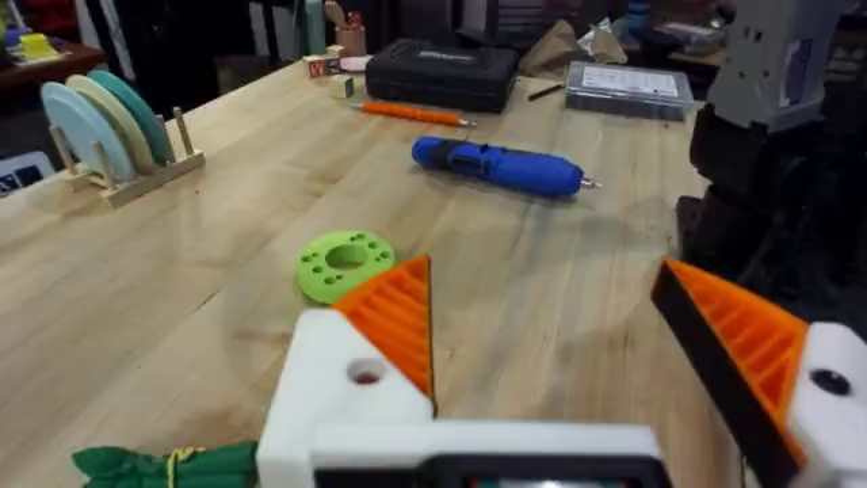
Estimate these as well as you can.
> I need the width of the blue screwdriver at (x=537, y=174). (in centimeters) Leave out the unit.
4.3
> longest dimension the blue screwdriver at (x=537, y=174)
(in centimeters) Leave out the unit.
22.8
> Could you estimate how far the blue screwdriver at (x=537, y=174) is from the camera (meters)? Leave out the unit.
0.551
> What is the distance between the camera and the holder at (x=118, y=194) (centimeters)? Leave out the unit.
53.0
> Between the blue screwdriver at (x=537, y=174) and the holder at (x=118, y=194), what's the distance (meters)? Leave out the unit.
0.456
